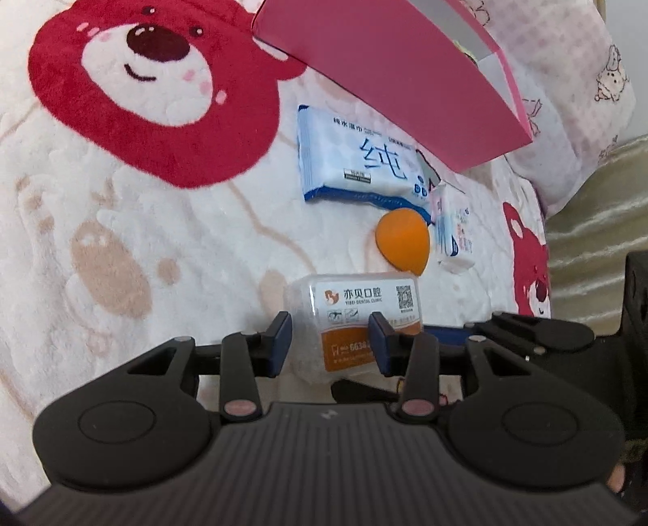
farther from camera: the surface at (271, 355) than the pillow seen at (567, 101)? (yes/no)
No.
For this photo, is the surface at (86, 261) or the surface at (193, 81) closer to the camera?
surface at (86, 261)
How far does the camera sit from the surface at (515, 175)? (in cm) Leave out the unit.
46.4
How far away from the viewer does the surface at (460, 125) sit? (in cm) Leave out the unit.
26.3
